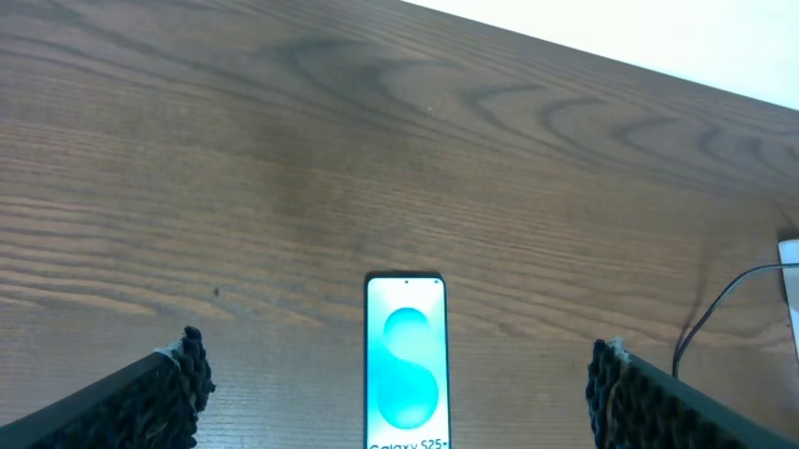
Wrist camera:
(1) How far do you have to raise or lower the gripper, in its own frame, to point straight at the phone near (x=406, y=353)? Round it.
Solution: down by 18 cm
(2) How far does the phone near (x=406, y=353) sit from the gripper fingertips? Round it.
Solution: 27 cm
